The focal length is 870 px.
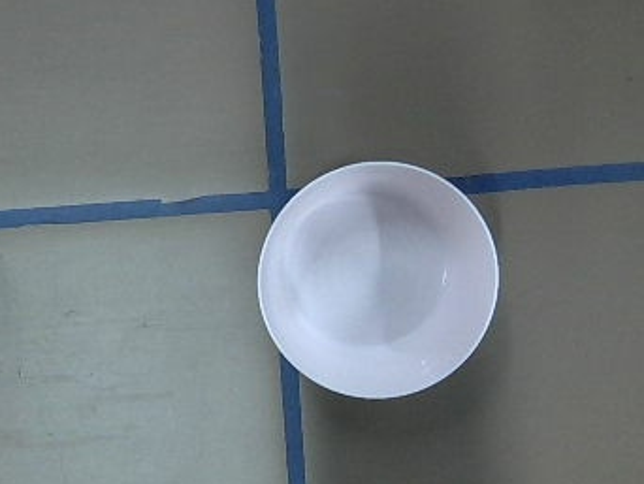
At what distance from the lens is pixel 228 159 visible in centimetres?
47.0

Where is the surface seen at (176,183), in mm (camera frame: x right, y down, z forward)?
(-79, -32, 469)

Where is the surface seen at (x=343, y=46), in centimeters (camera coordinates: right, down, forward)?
(1.1, -10.4, 46.8)

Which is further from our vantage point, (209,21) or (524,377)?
(524,377)

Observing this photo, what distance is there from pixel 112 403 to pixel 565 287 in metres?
0.259

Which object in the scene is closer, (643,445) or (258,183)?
(258,183)

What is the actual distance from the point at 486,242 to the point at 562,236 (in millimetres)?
68

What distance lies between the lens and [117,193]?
468 mm

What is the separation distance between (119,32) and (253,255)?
139mm

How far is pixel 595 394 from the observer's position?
1.642 feet

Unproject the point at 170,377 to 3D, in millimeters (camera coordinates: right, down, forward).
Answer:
(-85, 76, 482)

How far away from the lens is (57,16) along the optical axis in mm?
455

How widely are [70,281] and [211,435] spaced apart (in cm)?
11.7

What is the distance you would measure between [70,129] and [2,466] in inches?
7.69

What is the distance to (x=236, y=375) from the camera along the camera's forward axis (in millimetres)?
484

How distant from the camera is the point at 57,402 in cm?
47.8

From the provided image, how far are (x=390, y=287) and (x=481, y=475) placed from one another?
4.72 inches

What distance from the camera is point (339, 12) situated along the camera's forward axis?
46.6cm

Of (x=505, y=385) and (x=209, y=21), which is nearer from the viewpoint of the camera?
(x=209, y=21)

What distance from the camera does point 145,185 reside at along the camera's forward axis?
46.8cm

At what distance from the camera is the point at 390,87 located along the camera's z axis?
47.3 cm
